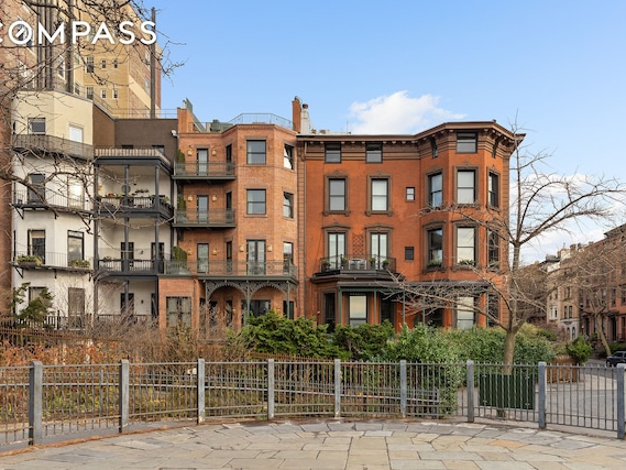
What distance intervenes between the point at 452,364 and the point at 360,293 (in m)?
20.3

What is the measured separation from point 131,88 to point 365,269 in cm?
3290

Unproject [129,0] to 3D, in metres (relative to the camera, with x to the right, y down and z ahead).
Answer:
(-2.68, -3.42, 8.40)

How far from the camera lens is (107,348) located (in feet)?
60.9

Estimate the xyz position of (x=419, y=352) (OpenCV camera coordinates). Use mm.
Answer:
(2883, 3179, 15542)

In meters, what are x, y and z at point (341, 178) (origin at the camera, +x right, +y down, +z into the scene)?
(1.77, -3.46, 35.47)

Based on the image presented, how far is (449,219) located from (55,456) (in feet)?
87.0

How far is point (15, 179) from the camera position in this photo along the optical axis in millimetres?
8270

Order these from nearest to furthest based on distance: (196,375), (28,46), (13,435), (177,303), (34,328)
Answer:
(28,46)
(13,435)
(196,375)
(34,328)
(177,303)

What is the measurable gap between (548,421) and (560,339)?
2219 centimetres

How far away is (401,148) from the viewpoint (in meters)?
35.3

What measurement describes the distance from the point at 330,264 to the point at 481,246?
8.82 metres

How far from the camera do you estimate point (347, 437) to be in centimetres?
1185

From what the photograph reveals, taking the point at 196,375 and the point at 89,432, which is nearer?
the point at 89,432

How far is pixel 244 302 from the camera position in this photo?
3450 cm

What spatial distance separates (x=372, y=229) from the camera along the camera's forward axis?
115 feet

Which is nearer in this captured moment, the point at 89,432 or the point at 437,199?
the point at 89,432

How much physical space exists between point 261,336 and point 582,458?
1062 cm

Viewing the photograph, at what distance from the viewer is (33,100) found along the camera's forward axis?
3069 cm

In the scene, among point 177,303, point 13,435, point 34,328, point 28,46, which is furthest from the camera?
point 177,303

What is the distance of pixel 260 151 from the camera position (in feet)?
114

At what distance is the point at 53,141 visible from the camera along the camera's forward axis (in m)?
31.9

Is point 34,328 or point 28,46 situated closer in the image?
point 28,46
